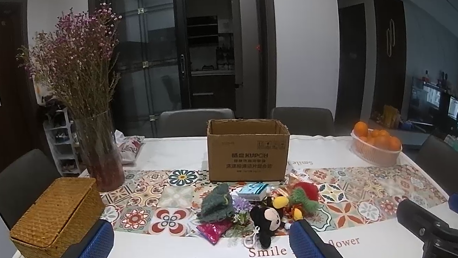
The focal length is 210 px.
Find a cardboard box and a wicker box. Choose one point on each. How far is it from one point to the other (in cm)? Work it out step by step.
Cardboard box: at (245, 151), depth: about 58.2 cm
Wicker box: at (69, 207), depth: about 41.9 cm
Difference in the image plane: about 44.7 cm
Depth difference = 58.2 - 41.9 = 16.3 cm
Total distance = sqrt(difference in the image plane^2 + depth difference^2) = sqrt(44.7^2 + 16.3^2) = 47.6 cm
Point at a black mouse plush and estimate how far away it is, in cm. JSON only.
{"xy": [266, 218], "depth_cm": 41.8}
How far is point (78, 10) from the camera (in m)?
1.347
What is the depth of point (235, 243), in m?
0.432
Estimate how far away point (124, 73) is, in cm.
175.5
